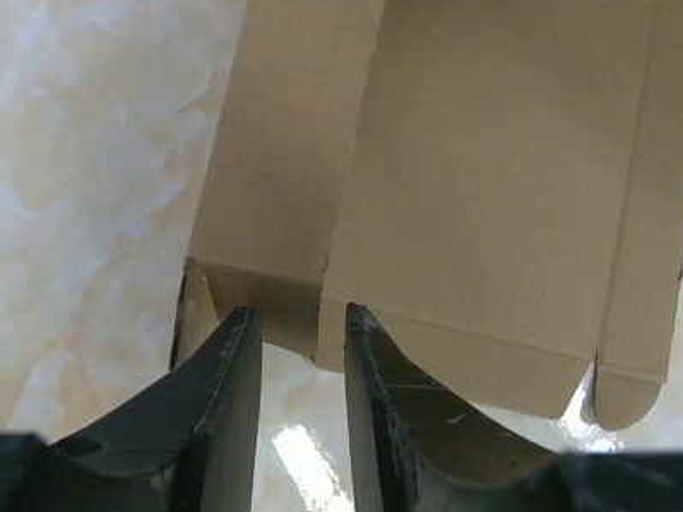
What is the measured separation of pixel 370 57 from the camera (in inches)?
5.64

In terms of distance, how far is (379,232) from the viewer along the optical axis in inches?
11.02

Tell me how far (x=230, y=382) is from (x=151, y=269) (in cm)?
17.5

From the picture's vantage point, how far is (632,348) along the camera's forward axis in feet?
0.959

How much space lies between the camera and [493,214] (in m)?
0.288

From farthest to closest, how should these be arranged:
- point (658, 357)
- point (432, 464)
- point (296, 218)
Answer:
point (658, 357), point (296, 218), point (432, 464)

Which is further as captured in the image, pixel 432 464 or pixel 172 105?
pixel 172 105

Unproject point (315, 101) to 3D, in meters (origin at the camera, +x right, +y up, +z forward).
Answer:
(-0.006, 0.033, 0.142)

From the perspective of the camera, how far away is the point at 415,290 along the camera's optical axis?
28.0 centimetres

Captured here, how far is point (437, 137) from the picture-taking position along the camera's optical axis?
0.940 feet

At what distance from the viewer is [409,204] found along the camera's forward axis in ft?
0.927

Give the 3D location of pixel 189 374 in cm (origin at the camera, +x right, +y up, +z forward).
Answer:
(-2.3, -1.8, 10.2)

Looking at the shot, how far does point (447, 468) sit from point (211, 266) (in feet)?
0.280

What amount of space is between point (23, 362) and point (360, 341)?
18.6 cm

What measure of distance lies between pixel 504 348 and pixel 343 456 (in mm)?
80

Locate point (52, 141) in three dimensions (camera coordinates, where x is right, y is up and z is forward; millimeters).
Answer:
(-117, 46, 262)

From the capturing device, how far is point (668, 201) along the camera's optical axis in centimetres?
30.0

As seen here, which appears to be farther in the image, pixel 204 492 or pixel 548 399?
pixel 548 399

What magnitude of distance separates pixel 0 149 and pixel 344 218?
142mm

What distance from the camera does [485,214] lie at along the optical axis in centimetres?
28.7

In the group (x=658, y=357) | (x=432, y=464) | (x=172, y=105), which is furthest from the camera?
(x=658, y=357)

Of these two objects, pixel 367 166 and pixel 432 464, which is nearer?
pixel 432 464
